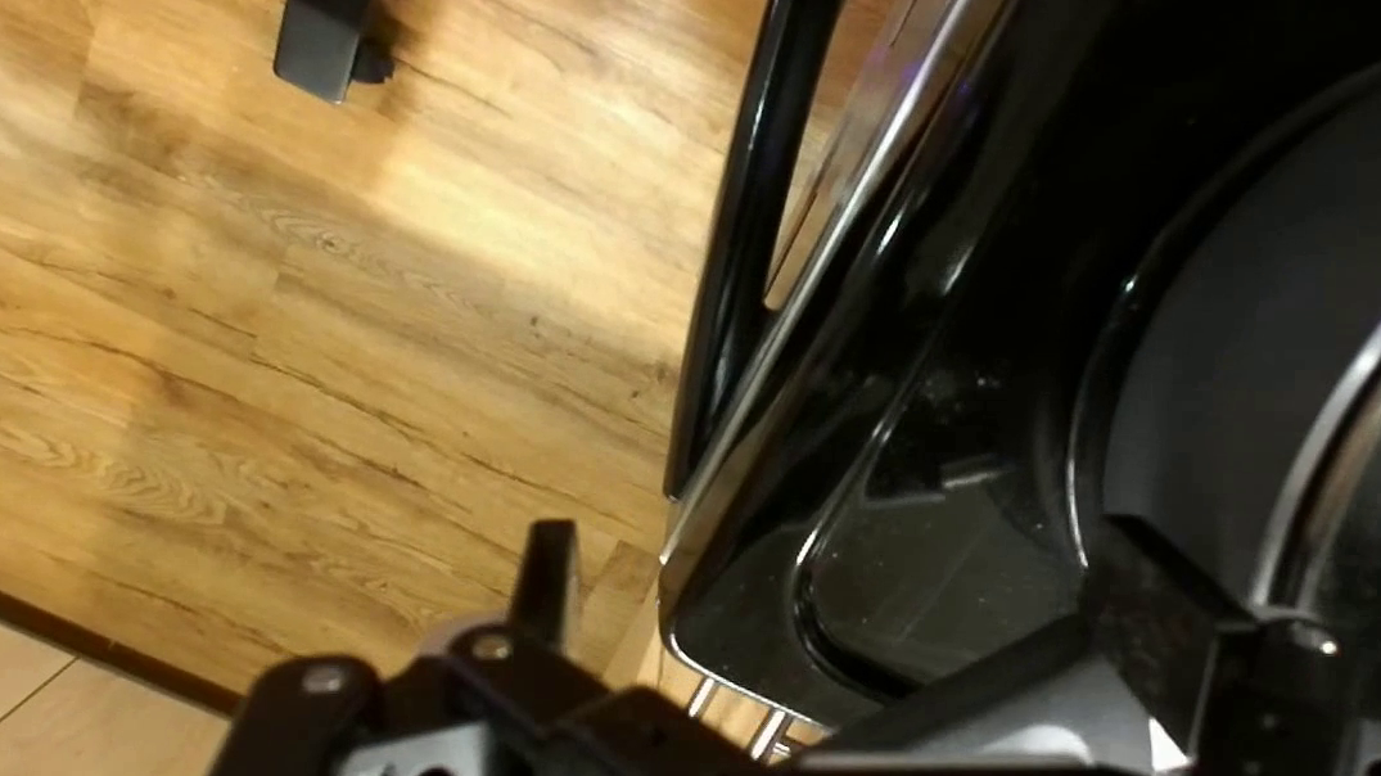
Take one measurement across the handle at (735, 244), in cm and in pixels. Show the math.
Actual size: about 2.1 cm
Endpoints: (709, 238), (773, 253)
Size in the image = sqrt((773 - 709)^2 + (253 - 238)^2) = 66 px
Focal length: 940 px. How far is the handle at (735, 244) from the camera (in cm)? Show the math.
Depth = focal length * actual size / size in the image = 940 * 2.1 / 66 = 29.9 cm
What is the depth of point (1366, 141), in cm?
18.3
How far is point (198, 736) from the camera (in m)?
1.21
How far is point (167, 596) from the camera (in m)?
1.30
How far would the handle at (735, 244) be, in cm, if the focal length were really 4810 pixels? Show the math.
Depth = focal length * actual size / size in the image = 4810 * 2.1 / 66 = 153.0 cm
